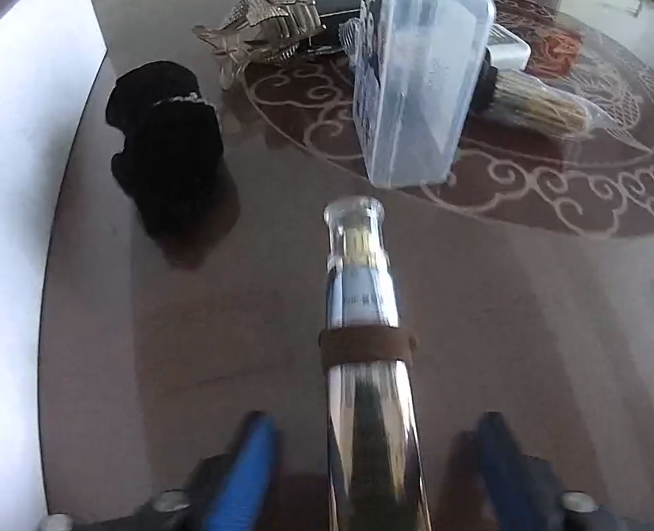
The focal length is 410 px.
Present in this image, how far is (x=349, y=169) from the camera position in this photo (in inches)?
7.69

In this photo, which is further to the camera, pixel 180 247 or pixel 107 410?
pixel 180 247

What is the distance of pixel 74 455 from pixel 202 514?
9.1 centimetres

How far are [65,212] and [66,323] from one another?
0.07 meters

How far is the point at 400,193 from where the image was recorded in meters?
0.19

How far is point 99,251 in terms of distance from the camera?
175 mm

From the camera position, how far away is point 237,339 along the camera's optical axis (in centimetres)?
14.9

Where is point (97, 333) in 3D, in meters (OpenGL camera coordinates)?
(-0.096, -0.025, -0.152)

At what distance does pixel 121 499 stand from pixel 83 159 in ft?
0.62

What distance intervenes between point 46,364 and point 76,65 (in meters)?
0.20

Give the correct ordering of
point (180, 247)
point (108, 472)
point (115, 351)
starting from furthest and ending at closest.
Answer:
1. point (180, 247)
2. point (115, 351)
3. point (108, 472)

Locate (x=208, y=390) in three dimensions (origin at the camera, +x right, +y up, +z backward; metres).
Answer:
(-0.043, -0.043, -0.139)

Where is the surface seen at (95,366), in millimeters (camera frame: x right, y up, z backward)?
(-94, -37, -144)

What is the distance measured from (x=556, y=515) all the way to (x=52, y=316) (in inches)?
7.78

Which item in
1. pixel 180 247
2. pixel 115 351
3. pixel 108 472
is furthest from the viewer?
pixel 180 247

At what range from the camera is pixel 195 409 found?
0.443 ft

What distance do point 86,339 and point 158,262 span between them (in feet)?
0.15

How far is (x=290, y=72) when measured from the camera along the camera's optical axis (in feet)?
0.82

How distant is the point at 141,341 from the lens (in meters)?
0.15

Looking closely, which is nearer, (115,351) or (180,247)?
(115,351)

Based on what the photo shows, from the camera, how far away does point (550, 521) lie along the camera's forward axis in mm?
62

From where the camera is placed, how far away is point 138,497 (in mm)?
117
